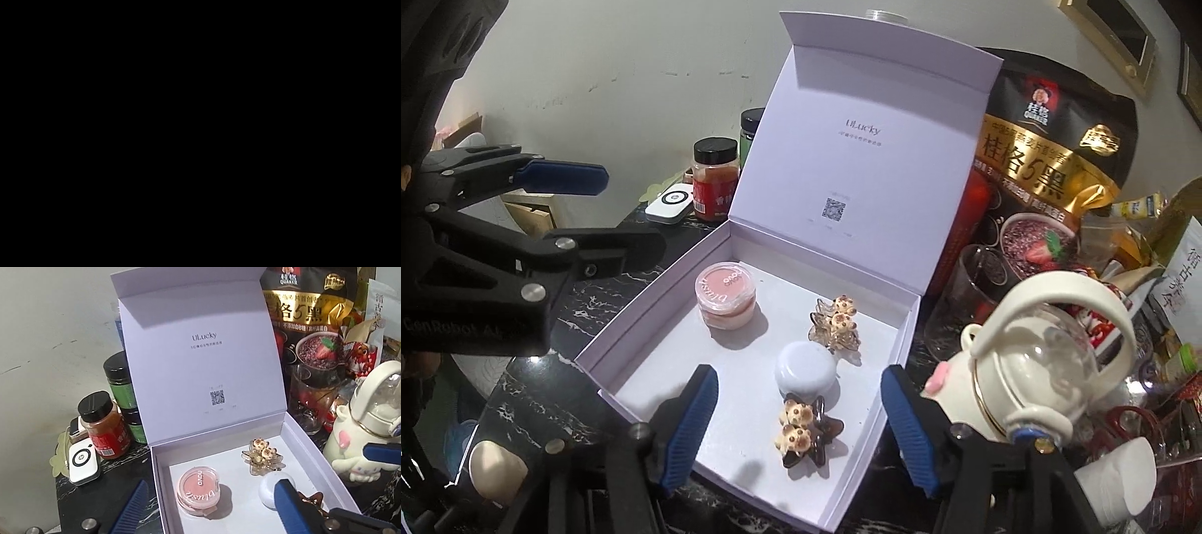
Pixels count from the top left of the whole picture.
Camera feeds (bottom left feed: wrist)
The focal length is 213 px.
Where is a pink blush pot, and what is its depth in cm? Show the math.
Position in the image: (198, 490)
Endpoints: (176, 490), (220, 490)
Size in the image = 220 - 176 = 44 px
Physical size ≈ 5.4 cm
Distance from the camera = focal length × physical size / size in the image = 213 × 5.4 / 44 = 26.1 cm
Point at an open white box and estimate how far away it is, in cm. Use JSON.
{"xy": [319, 457], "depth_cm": 27.0}
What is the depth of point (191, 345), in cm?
28.3
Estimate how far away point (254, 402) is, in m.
0.317
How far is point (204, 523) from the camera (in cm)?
26.4
